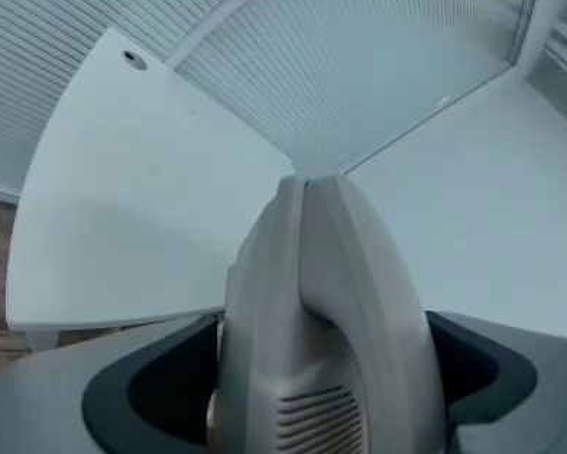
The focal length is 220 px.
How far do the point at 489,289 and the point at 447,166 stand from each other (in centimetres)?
80.1

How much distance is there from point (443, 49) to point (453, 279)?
1249 mm

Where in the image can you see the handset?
(320,378)

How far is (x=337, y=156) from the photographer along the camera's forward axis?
1163 millimetres

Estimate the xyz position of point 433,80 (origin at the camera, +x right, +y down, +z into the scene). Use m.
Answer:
(0.731, -0.752, 0.796)

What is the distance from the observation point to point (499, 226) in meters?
0.888

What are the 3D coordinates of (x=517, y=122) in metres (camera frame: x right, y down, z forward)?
(1.430, -0.652, 0.789)

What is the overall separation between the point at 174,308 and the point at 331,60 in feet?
2.715

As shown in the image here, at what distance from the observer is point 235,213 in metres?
0.416

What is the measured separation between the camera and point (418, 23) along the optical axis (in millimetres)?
522

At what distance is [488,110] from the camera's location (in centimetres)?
87.6

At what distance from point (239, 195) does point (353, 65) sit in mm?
672

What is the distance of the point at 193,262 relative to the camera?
27.8 cm

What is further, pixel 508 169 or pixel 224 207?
pixel 508 169

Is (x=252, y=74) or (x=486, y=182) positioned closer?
(x=252, y=74)

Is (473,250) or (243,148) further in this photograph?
(473,250)

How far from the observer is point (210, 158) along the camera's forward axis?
446mm

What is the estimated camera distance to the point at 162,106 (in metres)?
0.392
